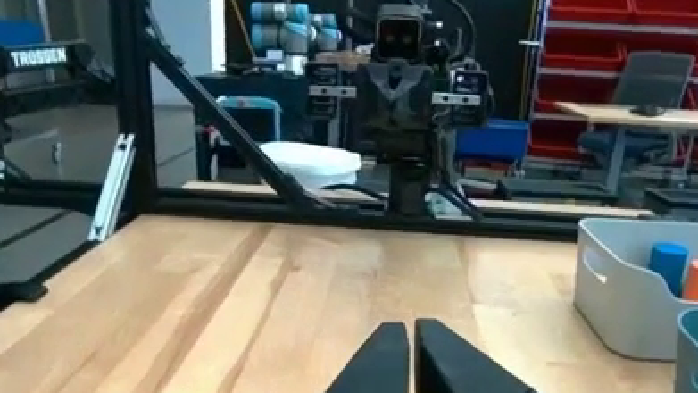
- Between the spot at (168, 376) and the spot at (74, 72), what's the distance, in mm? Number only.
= 578
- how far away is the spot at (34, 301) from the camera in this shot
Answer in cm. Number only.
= 51.1
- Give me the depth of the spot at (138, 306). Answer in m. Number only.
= 0.511
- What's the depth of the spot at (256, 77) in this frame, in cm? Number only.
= 269.6
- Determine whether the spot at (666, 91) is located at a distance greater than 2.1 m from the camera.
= yes
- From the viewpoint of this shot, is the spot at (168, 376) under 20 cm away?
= no
